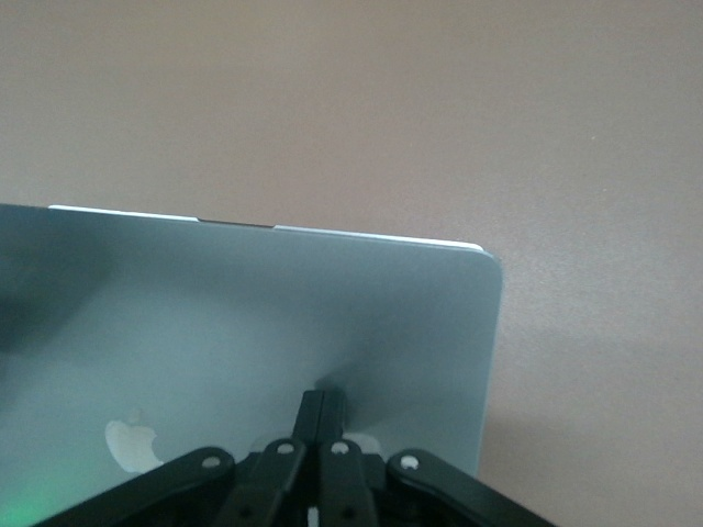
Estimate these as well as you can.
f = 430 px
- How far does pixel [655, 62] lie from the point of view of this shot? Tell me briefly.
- Maybe 23.5 cm.
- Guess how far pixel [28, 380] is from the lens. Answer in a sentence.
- The camera is 21.1 cm from pixel [28, 380].
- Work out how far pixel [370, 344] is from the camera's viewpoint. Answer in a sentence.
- That's 17.3 cm.
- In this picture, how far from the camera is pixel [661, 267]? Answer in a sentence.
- It's roughly 21.3 cm from the lens.
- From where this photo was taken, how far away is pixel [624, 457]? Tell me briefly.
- About 20.0 cm.
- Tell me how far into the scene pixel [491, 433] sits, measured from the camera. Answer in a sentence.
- That's 21.5 cm.
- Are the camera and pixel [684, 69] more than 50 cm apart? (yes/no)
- No
